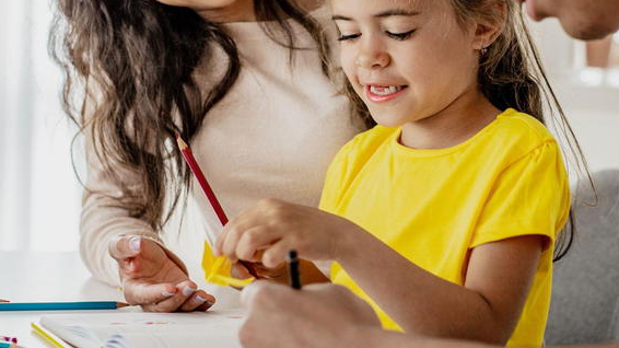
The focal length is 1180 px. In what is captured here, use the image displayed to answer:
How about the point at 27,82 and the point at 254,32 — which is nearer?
the point at 254,32

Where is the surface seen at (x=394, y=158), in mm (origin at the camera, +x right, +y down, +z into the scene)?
(105, -20, 1457)

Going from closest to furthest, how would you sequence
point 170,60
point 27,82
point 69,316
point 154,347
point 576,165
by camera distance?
point 154,347, point 69,316, point 576,165, point 170,60, point 27,82

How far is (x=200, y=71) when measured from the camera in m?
1.86

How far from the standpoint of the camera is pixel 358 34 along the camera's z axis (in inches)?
54.6

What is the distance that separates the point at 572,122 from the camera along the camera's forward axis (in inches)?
154

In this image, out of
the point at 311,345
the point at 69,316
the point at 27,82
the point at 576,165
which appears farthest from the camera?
the point at 27,82

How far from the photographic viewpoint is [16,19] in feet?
12.4

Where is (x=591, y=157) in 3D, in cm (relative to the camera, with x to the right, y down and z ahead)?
(95, -6, 393)

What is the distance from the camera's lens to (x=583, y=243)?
187 cm

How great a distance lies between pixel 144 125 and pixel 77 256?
1.03ft

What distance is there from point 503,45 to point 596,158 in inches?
103

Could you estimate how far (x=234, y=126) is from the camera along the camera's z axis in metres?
1.83

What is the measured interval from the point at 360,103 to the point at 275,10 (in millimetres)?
247

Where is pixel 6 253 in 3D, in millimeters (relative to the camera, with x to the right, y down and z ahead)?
(-472, 124, 1871)

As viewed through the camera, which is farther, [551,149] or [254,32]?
[254,32]

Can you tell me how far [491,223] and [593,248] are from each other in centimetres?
67

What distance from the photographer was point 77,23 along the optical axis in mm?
1926

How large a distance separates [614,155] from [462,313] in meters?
2.88

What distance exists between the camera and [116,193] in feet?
6.12

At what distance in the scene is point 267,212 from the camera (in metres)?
1.07

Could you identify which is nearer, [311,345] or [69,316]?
[311,345]

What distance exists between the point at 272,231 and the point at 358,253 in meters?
0.10
